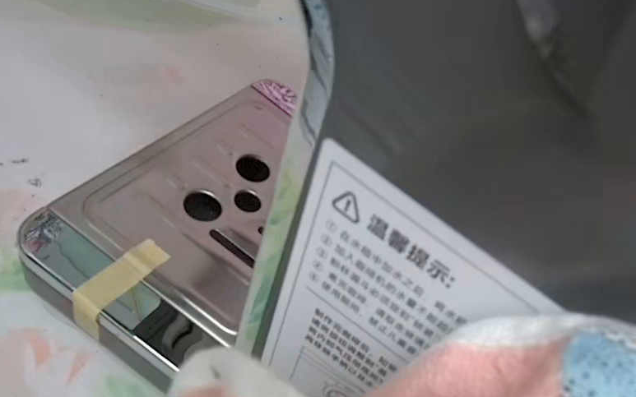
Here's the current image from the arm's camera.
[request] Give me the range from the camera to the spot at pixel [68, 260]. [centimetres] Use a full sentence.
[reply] The depth of the spot at pixel [68, 260] is 24.0 cm.
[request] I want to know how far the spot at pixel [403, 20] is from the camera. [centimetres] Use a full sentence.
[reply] From the viewpoint of this photo, the spot at pixel [403, 20] is 9.2 cm away.
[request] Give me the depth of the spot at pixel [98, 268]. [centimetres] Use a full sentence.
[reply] Seen from the camera, the spot at pixel [98, 268] lies at a depth of 23.9 cm.
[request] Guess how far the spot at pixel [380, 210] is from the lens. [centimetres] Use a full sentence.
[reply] The spot at pixel [380, 210] is at a depth of 11.0 cm.
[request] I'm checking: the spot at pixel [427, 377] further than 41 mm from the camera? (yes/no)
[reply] yes
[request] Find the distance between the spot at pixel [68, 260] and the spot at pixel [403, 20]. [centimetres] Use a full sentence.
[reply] The vector from the spot at pixel [68, 260] to the spot at pixel [403, 20] has a length of 19.2 cm.
